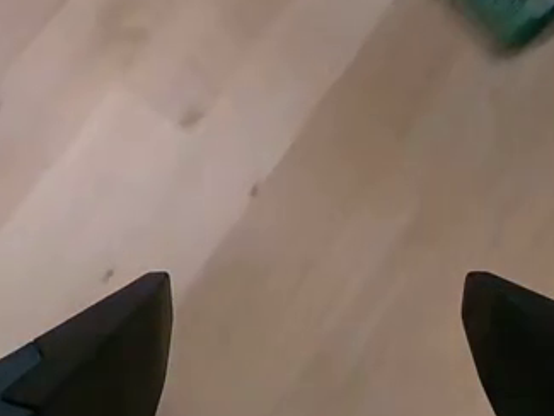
the point at <517, 26> camera distance: 0.306 metres
the point at <91, 266> range from camera: 0.273 metres
the point at <265, 152> depth: 0.293 metres
range to the point at <421, 411>: 0.292 metres
dist the point at <43, 140> to the point at <265, 152>: 0.113 metres
more remote of the point at <542, 323> and the point at <200, 109>: the point at <200, 109>
range to the point at <43, 140>: 0.276 metres
dist the point at <200, 109> to the point at <517, 26>: 0.180 metres
